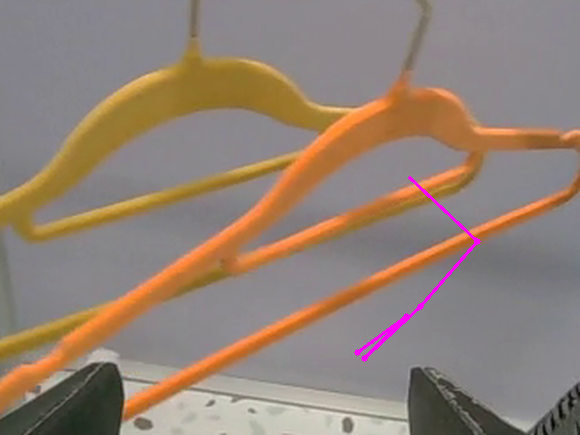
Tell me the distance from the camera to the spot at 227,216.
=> 0.598 m from the camera.
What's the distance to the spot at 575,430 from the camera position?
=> Looks like 0.483 m.
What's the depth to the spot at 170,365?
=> About 0.723 m from the camera.
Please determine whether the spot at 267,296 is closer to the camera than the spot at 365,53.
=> no
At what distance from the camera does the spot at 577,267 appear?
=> Depth: 0.603 m.
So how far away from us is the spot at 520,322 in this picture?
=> I'd estimate 0.654 m.
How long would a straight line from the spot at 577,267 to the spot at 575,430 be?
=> 0.169 m
